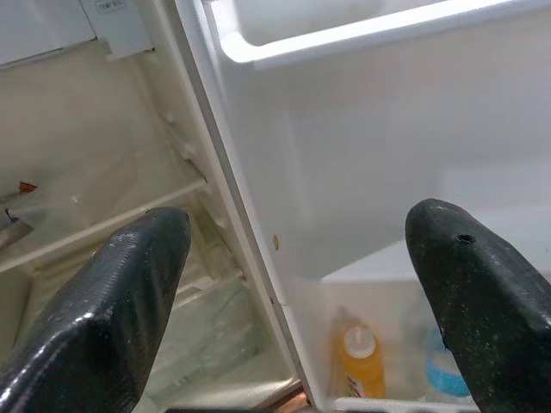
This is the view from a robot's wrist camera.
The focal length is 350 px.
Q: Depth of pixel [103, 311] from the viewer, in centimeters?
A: The depth is 5.7cm.
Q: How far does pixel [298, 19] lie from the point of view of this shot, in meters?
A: Maybe 0.244m.
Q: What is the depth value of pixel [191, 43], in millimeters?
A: Close to 205mm.
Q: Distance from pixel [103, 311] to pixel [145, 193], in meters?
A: It comes to 0.467m.
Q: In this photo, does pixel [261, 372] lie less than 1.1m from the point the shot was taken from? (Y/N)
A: Y
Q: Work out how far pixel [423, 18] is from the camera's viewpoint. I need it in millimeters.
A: Its depth is about 180mm.
